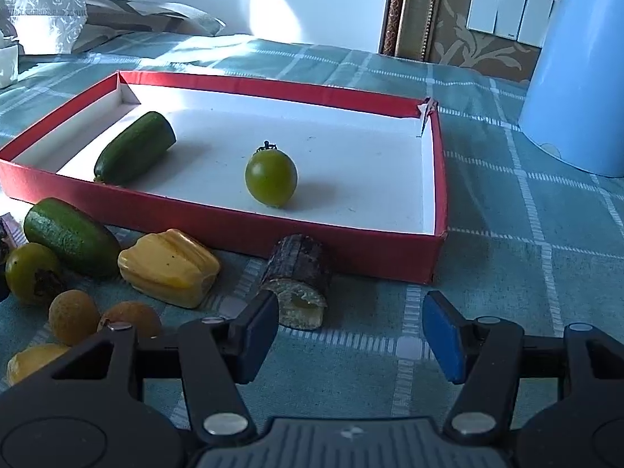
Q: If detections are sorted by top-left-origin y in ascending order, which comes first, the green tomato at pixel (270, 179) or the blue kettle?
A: the blue kettle
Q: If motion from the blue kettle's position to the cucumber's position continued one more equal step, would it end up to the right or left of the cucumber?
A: left
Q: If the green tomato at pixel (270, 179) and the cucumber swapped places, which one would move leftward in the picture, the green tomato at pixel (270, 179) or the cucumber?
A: the green tomato
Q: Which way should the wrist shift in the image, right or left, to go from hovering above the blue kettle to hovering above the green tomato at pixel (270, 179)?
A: left
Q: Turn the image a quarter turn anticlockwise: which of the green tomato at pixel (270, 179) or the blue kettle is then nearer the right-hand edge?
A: the green tomato
